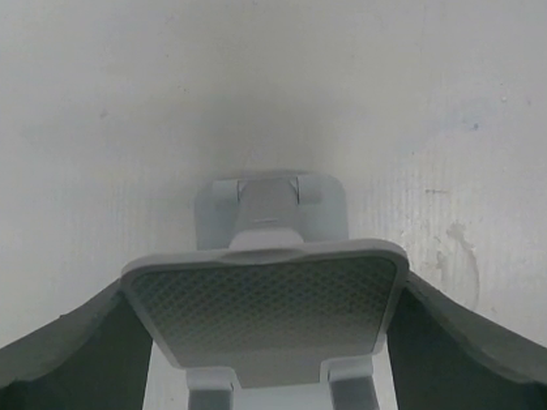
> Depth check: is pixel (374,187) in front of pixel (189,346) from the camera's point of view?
No.
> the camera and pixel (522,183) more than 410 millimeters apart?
No.
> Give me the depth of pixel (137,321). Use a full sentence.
In camera coordinates, pixel (137,321) has a depth of 125 millimeters.
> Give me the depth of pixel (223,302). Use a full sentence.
In this image, the depth of pixel (223,302) is roughly 124 millimeters.
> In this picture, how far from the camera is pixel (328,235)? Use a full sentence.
Relative to the camera, pixel (328,235) sits at a depth of 253 millimeters.
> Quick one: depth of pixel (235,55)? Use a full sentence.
The camera is separated from pixel (235,55) by 257 millimeters.
